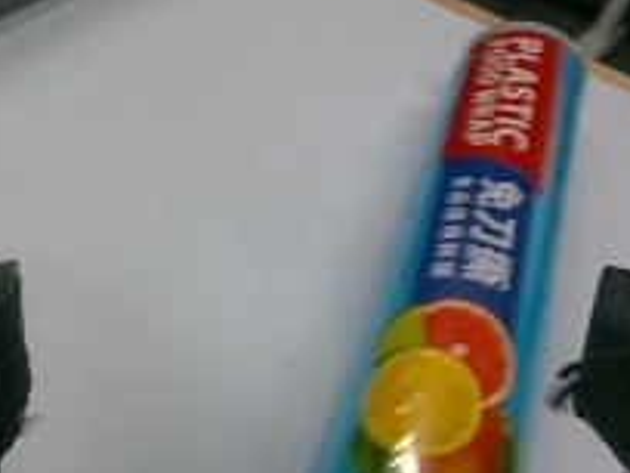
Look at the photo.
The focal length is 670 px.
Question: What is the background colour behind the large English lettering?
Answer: Red

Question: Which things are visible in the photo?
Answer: Plastic food wrap, a white surface and dark gripper fingers

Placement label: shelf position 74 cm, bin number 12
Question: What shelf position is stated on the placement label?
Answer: 74 cm

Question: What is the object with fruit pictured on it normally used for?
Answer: It is normally used to cover or wrap food in order to keep it fresh.

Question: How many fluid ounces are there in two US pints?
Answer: There are 32 US fluid ounces in two US pints.

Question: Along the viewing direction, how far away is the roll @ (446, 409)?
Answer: The roll @ (446, 409) lies at roughly 7.1 inches from the camera.

